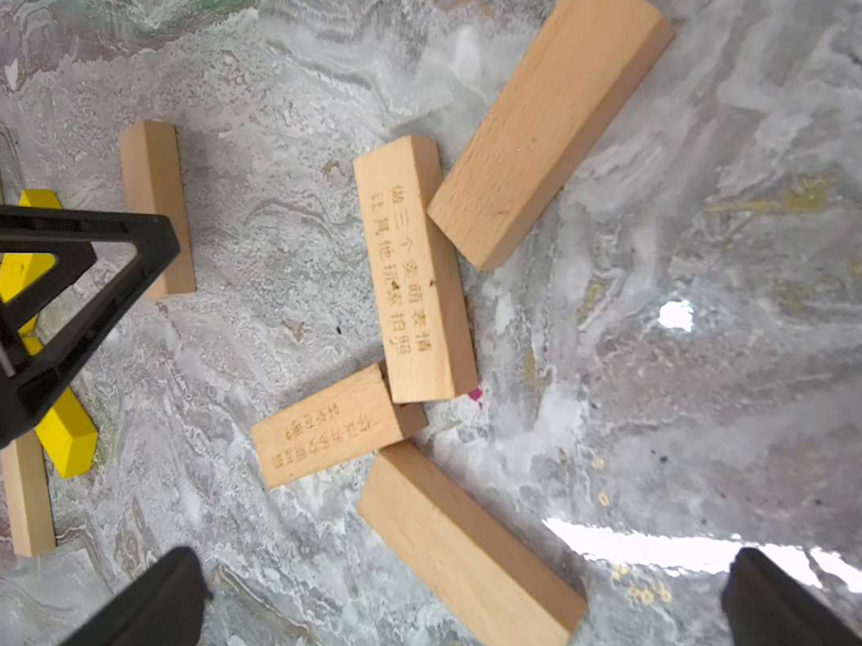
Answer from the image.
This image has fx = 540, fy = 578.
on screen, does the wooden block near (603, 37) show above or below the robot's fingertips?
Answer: Above.
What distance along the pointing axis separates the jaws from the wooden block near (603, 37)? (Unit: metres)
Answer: 0.076 m.
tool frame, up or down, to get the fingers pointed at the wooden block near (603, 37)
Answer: Up.
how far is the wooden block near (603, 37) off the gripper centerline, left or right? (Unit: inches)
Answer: Right by 1.3 in.
